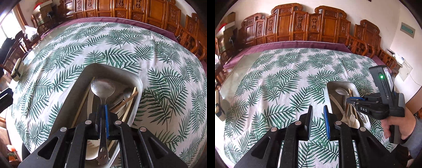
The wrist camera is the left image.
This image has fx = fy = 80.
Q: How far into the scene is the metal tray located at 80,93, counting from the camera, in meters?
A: Roughly 0.172 m from the viewpoint.
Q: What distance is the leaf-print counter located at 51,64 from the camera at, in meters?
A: It's about 0.269 m away.
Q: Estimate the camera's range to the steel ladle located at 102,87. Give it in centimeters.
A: The steel ladle located at 102,87 sits about 13.9 cm away.
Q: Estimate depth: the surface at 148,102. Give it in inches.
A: About 6.6 in from the camera.
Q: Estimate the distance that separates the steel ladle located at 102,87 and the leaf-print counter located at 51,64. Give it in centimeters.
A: My estimate is 26.5 cm.
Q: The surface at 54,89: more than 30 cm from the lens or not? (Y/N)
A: N
